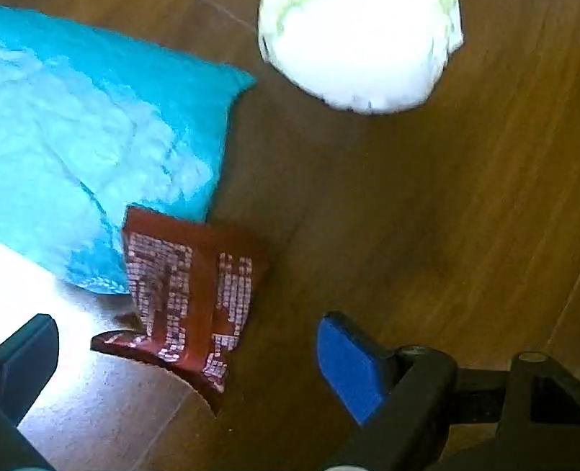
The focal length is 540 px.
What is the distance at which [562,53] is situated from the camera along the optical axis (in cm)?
25.2

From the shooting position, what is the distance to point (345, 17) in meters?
0.198

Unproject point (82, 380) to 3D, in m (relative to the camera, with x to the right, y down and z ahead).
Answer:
(-0.084, 0.062, 0.208)

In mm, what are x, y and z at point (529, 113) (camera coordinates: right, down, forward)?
(122, -57, 248)

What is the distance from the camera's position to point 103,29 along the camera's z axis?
0.628 ft

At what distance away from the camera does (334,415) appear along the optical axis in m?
0.235

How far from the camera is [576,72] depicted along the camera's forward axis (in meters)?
0.254

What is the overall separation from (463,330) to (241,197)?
123mm

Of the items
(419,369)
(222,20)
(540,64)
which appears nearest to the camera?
(419,369)

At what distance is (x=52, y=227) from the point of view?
0.621 feet

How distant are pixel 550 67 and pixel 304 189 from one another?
15.1cm

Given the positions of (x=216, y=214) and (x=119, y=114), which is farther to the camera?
(x=216, y=214)

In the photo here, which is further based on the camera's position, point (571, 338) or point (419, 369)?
point (571, 338)

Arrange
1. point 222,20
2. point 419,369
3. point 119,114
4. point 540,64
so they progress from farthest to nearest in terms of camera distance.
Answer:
1. point 540,64
2. point 222,20
3. point 119,114
4. point 419,369

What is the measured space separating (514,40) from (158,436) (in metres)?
0.251

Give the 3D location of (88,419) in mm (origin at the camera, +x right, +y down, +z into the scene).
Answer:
(-83, 80, 210)

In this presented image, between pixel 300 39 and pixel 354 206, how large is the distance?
0.072 meters

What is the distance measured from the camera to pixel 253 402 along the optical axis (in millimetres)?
226

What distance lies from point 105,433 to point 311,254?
0.383ft

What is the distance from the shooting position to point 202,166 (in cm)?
18.8

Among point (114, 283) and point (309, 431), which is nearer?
point (114, 283)

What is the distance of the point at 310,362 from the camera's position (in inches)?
9.06

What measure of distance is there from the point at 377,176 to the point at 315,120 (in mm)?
36
